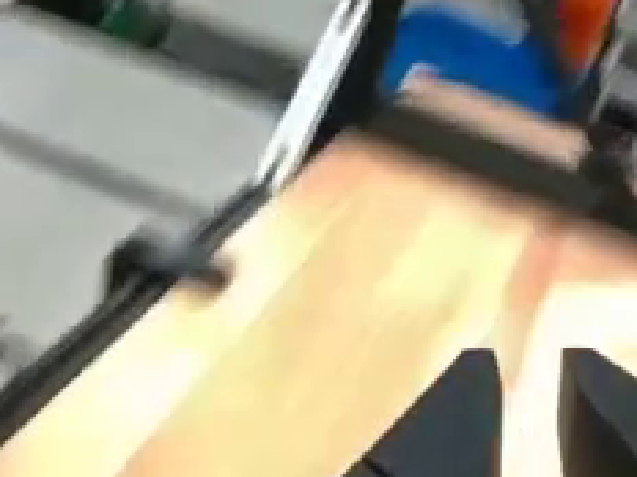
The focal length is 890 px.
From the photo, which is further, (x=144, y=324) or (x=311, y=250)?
(x=311, y=250)

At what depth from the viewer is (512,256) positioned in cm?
56.4

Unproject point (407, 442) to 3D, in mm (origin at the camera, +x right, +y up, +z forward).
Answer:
(8, -18, 77)

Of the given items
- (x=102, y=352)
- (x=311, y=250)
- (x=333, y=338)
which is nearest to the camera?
(x=102, y=352)

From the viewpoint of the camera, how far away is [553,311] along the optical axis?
0.52 m

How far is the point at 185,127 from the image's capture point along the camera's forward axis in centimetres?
235.5

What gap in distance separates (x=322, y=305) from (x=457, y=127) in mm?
254

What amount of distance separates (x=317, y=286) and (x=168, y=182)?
1669mm

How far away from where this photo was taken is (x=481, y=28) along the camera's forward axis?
2274 millimetres

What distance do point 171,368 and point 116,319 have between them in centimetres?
4.0

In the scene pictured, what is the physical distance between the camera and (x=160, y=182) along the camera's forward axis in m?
2.12

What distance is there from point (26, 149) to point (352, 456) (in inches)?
73.69

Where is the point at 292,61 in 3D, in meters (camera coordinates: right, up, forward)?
(-0.018, 0.137, 0.693)

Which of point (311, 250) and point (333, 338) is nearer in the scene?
point (333, 338)

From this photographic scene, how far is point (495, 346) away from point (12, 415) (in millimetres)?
243

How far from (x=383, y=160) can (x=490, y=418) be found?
0.57 metres

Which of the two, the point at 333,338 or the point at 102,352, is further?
the point at 333,338

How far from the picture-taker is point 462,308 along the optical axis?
0.50 m

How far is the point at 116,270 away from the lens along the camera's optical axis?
475mm

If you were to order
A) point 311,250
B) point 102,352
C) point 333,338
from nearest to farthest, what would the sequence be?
point 102,352 < point 333,338 < point 311,250

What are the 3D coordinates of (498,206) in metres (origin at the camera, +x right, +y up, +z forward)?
(0.129, 0.022, 0.620)

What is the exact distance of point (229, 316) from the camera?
0.46 meters

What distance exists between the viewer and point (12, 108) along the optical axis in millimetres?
2263
